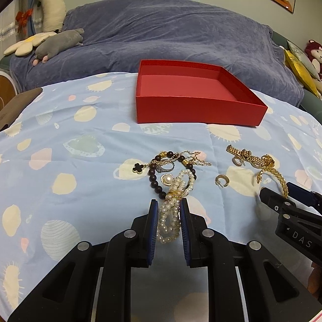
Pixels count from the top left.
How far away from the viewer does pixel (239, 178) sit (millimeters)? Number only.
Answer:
184
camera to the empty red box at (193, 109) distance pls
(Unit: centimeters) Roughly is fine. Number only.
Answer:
23
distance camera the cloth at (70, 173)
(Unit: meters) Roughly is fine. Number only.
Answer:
0.17
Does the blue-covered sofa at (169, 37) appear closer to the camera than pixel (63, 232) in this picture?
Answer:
No.
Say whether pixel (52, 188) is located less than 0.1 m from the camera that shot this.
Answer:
No.
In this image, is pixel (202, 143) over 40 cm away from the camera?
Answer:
No.
